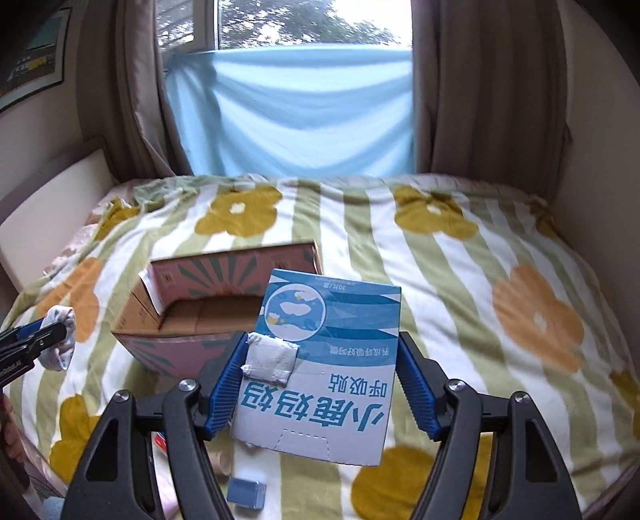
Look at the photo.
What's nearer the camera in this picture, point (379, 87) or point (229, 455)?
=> point (229, 455)
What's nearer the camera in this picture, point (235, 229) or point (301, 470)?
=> point (301, 470)
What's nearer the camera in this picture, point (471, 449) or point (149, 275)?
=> point (471, 449)
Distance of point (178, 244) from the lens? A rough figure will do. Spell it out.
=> fifty-two centimetres
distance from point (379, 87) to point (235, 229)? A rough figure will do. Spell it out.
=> eighty-one centimetres
